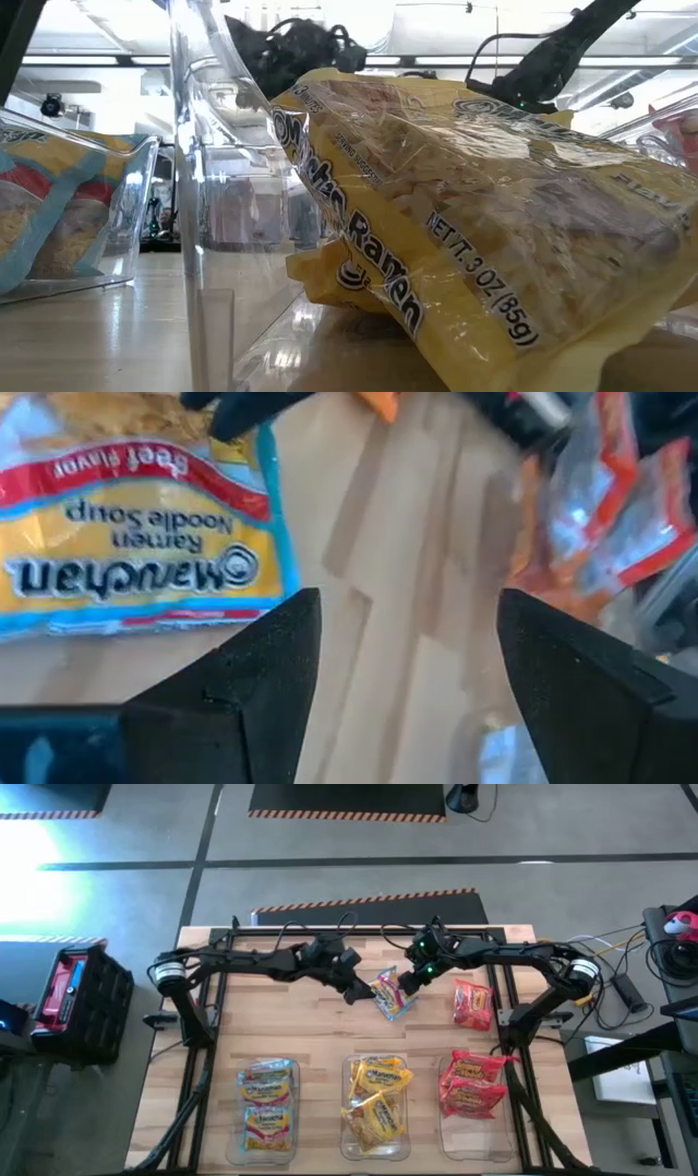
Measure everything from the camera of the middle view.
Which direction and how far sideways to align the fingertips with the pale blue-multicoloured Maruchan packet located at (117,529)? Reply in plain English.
The side offset from the fingertips to the pale blue-multicoloured Maruchan packet located at (117,529) works out to 108 millimetres left.
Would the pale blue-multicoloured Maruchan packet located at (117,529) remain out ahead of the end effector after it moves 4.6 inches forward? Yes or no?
no
